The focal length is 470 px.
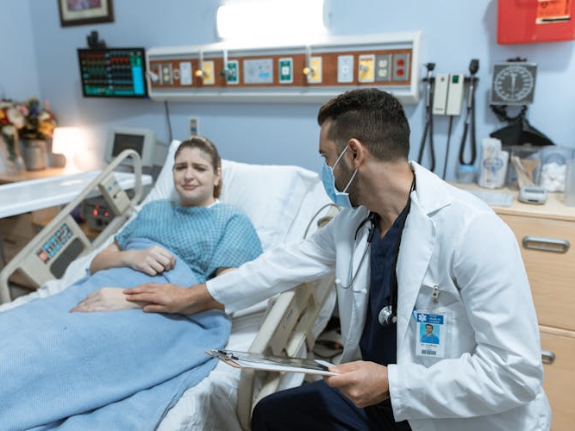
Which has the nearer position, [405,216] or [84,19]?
[405,216]

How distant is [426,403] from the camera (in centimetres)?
104

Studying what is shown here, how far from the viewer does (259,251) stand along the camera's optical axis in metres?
1.89

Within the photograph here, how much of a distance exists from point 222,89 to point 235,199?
2.35ft

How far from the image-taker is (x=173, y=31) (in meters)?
2.70

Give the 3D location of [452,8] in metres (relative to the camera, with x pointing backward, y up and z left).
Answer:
(-2.01, 0.89, -0.70)

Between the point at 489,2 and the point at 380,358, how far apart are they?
154 centimetres

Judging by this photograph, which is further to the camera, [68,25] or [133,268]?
[68,25]

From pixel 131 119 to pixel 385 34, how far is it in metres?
1.73

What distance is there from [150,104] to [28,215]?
997mm

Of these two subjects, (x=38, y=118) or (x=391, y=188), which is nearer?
(x=391, y=188)

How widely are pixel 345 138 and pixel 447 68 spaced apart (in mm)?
1152

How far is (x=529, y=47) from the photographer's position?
6.31 feet

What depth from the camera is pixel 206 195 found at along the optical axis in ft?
6.54

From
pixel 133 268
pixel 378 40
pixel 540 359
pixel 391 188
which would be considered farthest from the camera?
pixel 378 40

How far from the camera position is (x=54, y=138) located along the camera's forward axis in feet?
10.3

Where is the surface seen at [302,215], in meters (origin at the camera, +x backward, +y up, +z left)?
(-2.12, 0.00, -0.07)

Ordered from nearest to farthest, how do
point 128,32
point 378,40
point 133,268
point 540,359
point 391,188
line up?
point 540,359 → point 391,188 → point 133,268 → point 378,40 → point 128,32

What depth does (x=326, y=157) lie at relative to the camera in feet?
4.02

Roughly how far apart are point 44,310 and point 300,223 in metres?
1.05

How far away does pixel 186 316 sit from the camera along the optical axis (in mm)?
1545

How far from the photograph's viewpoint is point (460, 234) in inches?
41.6

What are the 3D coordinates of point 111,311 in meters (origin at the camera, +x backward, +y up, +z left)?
(-1.45, -0.29, 0.54)
